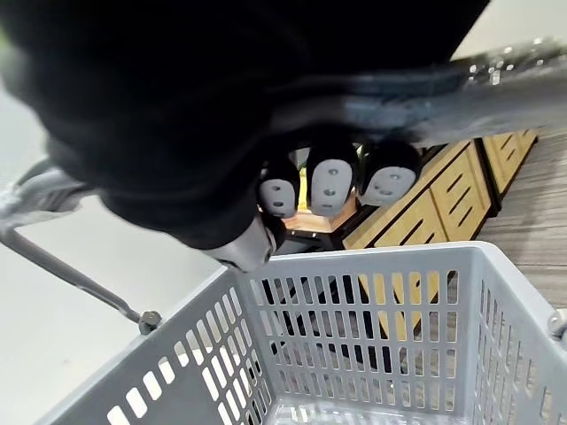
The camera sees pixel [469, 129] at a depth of 7.6 cm.
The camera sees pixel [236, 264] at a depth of 9.8 cm.
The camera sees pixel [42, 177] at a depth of 7.0 cm.
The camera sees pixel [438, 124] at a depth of 7.7 cm.
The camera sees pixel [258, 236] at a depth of 8.9 cm.
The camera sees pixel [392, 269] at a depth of 24.5 cm.
